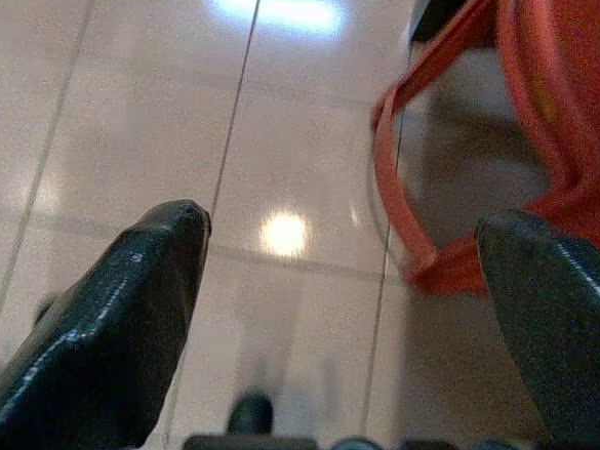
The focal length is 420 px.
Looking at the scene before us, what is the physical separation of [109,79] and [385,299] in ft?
2.01

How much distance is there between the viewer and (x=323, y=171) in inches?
28.41

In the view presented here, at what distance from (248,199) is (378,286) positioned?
26.0 centimetres

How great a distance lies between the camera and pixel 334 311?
67.1 cm

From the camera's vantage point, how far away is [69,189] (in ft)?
2.25

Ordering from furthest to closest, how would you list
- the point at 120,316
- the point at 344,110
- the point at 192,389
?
1. the point at 344,110
2. the point at 192,389
3. the point at 120,316

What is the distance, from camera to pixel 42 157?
69.5cm

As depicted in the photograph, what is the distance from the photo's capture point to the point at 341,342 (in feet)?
2.17

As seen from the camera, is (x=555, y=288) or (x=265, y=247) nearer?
(x=555, y=288)

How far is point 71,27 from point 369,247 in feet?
2.19

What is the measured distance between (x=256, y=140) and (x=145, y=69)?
9.55 inches

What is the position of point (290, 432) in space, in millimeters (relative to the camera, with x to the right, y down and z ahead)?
(-14, 311, 629)

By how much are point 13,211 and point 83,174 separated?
12.0 centimetres

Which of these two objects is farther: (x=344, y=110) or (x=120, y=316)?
(x=344, y=110)

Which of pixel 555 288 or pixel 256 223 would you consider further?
pixel 256 223

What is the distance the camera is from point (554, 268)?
72 mm

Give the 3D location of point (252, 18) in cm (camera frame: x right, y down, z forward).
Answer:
(-8.9, -39.2, 78.2)

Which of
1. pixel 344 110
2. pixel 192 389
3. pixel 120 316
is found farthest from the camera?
pixel 344 110

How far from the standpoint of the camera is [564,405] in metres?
0.07

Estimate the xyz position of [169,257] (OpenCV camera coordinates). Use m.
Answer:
(-0.024, 0.006, 0.076)

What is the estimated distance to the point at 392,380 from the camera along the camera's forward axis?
653 mm

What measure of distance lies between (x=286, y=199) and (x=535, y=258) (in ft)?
2.08

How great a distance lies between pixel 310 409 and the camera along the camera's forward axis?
637 mm
